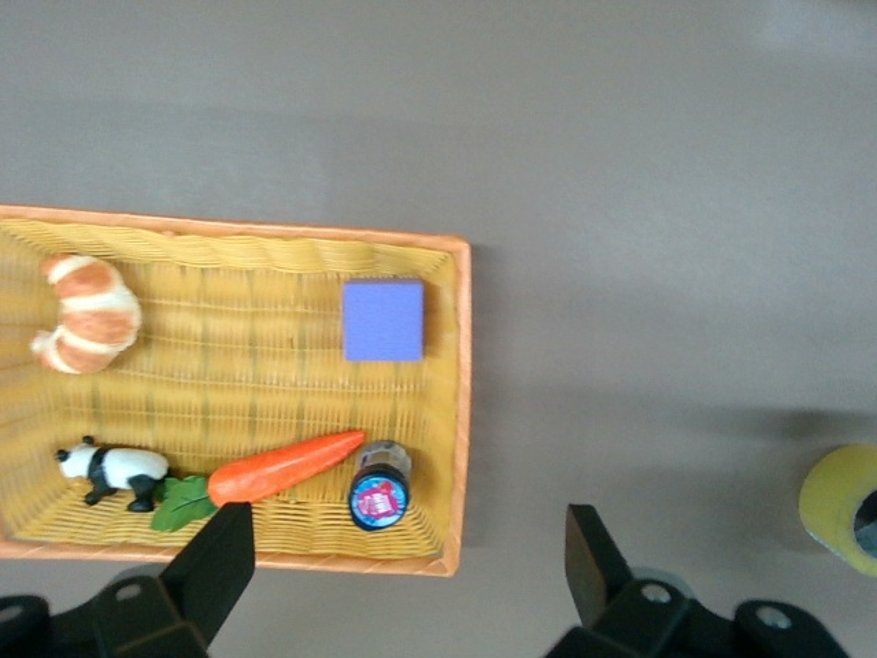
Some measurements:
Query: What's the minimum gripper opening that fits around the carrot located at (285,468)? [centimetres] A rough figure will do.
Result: About 4 cm.
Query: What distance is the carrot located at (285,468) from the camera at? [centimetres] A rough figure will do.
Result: About 47 cm.
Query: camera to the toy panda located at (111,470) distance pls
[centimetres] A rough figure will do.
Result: About 46 cm.
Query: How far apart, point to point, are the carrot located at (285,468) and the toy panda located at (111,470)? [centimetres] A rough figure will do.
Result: About 15 cm.
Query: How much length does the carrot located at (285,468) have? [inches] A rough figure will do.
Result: About 5 in.
